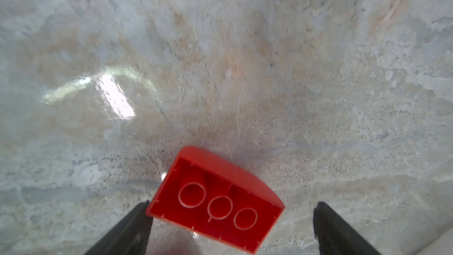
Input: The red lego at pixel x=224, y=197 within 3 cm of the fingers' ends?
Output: yes
